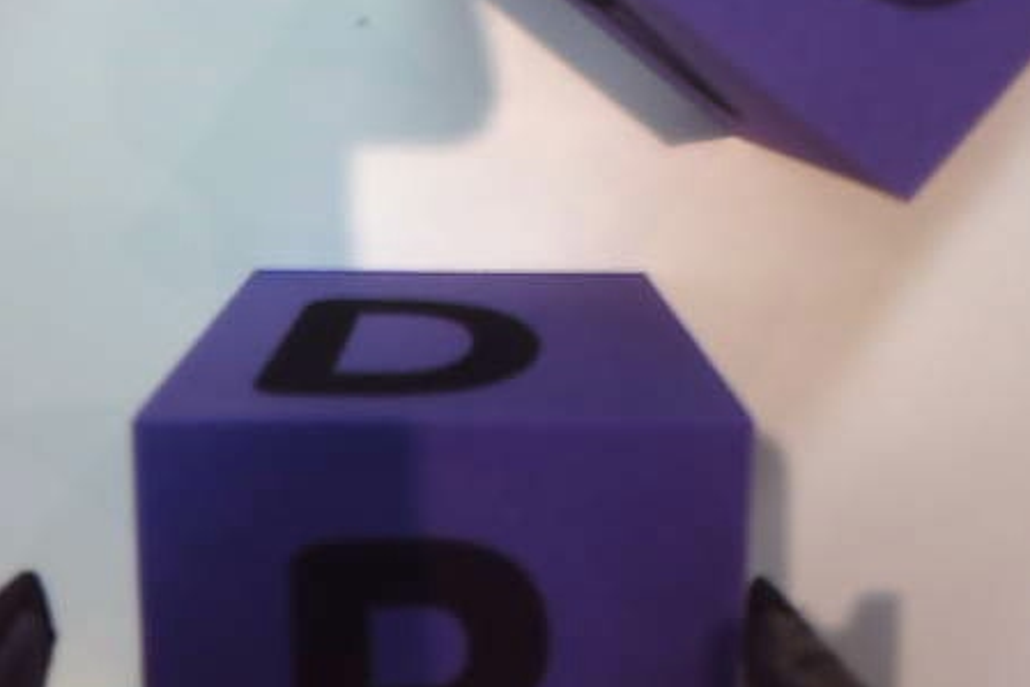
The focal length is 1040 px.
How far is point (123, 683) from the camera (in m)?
0.143
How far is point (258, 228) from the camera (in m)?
0.132
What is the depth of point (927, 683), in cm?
14.7
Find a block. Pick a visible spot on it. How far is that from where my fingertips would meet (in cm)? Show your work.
Where the fingertips would meet: pixel (391, 616), depth ≈ 9.5 cm
Block: pixel (440, 504), depth ≈ 8.5 cm
Ahead = object depth - fingertip depth = 8.5 - 9.5 = -1.0 cm
Right of the fingertips ≈ 0.5 cm
Down from the fingertips ≈ -1.3 cm
Straight-line distance = √(ahead² + right² + down²) = √((-1.0)² + 0.5² + (-1.3)²) = 1.7 cm
